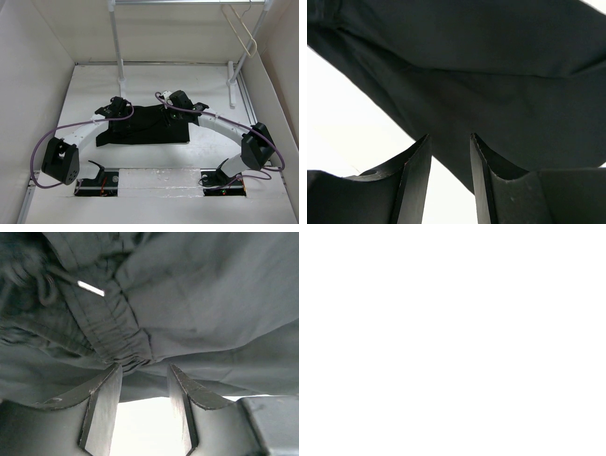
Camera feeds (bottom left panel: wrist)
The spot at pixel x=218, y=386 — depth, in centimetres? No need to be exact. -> 23 centimetres
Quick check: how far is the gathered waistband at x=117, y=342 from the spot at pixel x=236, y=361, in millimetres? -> 138 millimetres
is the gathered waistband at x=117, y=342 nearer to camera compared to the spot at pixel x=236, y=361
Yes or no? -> yes
